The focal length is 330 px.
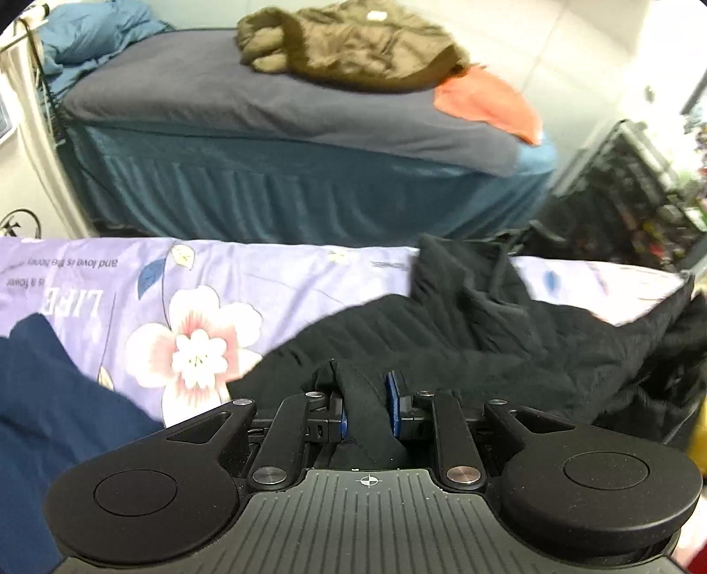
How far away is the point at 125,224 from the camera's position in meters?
0.960

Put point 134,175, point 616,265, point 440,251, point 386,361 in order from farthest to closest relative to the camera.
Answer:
point 134,175
point 616,265
point 440,251
point 386,361

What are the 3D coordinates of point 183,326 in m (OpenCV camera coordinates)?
(-0.199, 0.033, 0.318)

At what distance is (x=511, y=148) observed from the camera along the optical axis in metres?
0.636

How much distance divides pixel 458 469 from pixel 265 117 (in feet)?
2.505

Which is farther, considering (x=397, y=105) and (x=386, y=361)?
(x=397, y=105)

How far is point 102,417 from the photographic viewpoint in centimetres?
19.3

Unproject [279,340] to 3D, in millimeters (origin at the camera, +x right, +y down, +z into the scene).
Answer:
(-92, 47, 340)

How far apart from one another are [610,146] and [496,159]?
0.804 m

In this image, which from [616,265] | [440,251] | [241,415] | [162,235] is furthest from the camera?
[162,235]

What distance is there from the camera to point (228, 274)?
36.7 centimetres

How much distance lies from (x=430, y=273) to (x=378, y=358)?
0.452ft

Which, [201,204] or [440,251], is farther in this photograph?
[201,204]

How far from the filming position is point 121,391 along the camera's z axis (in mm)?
260

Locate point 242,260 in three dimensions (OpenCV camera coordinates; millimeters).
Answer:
(-152, -45, 384)

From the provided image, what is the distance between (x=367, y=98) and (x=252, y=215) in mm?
471

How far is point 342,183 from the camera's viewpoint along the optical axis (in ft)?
2.509

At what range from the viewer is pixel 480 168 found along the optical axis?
0.646m

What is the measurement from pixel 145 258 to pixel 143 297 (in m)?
0.060

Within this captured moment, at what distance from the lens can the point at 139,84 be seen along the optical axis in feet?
1.964

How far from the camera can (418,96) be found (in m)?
0.692

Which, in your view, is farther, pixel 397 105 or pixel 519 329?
pixel 397 105

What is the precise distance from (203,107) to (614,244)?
1.331m
